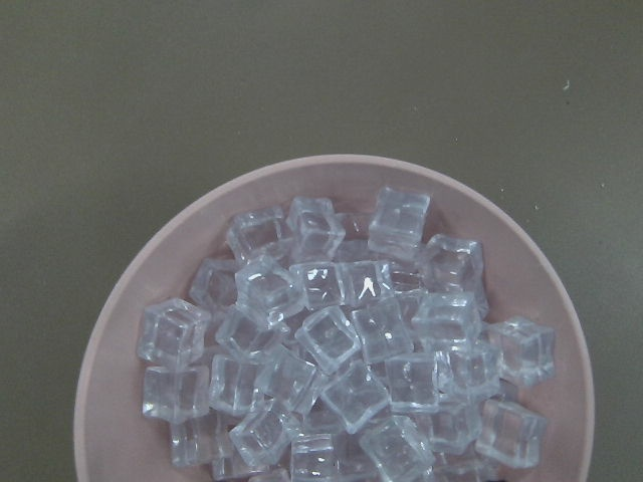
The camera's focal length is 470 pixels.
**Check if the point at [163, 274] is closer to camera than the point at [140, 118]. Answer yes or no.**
Yes.

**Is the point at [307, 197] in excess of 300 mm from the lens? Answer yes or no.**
No.

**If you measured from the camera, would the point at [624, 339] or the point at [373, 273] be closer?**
the point at [373, 273]

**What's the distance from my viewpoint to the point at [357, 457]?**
I'd estimate 221 mm.

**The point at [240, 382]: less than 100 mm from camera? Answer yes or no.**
No.

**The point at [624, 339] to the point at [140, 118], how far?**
Estimated: 329 mm.

